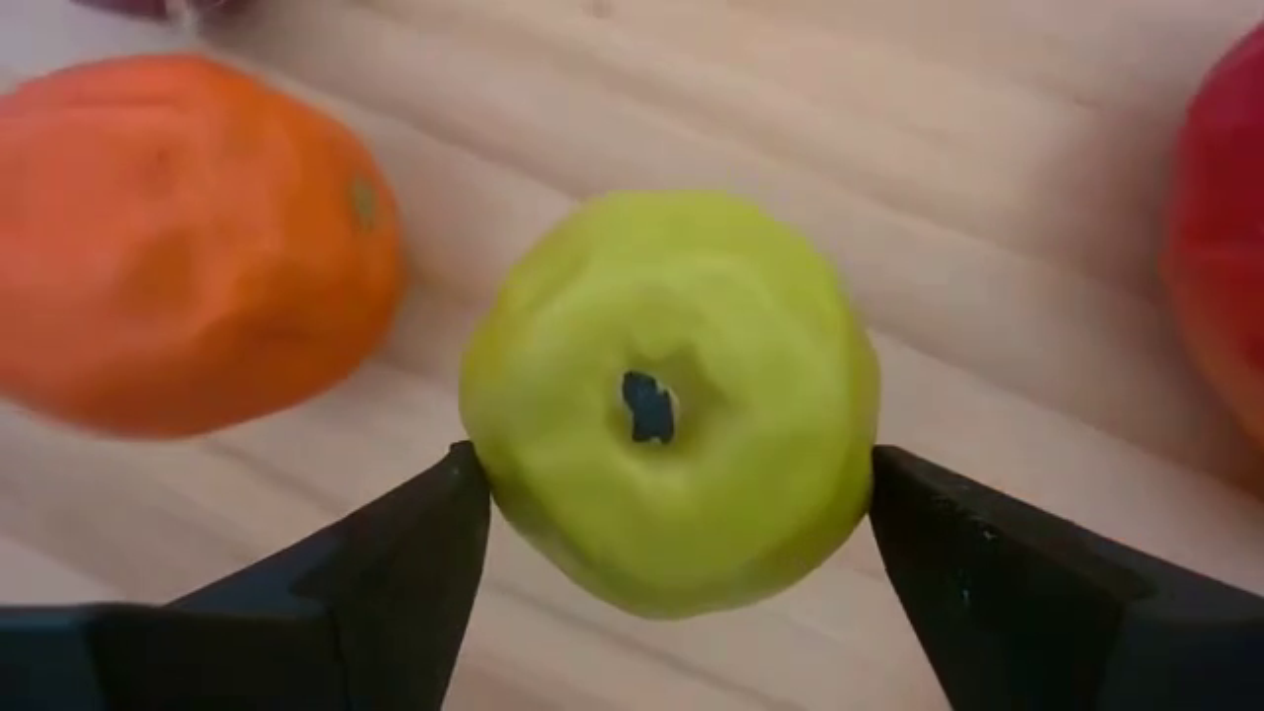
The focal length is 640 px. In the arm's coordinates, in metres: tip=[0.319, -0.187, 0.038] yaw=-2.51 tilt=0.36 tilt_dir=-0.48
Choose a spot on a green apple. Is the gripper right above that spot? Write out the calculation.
Green apple: at (668, 399)
Going straight down, the gripper lands at: (687, 468)
Gap right in the picture ~ -0.001 m
Gap up in the picture ~ 0.013 m
Picture right, in the arm's axes = (cos(yaw), sin(yaw)) = (cos(-2.51), sin(-2.51)) = (-0.807, -0.590)
Picture up, in the arm's axes = (-sin(yaw), cos(yaw)) = (0.590, -0.807)
Move = gap right * picture right + gap up * picture up = -0.001 * (-0.807, -0.590) + 0.013 * (0.590, -0.807) = (0.008, -0.010) m
Target = tip + move = (0.319, -0.187) + (0.008, -0.010) = (0.327, -0.197) m
Distance to move = sqrt(0.008**2 + (-0.010)**2) = 0.013 m
Lined up (within 0.02 m)? 0.013 < 0.02, so yes
